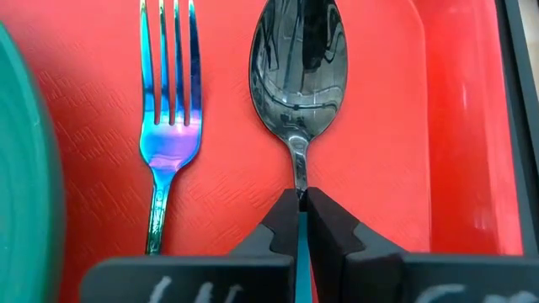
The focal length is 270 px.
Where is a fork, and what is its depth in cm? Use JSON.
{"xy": [171, 134], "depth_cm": 10.8}
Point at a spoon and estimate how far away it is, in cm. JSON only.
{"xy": [298, 66], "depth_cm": 10.8}
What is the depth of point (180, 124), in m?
0.110
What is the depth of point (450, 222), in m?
0.109
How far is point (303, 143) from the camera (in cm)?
11.2
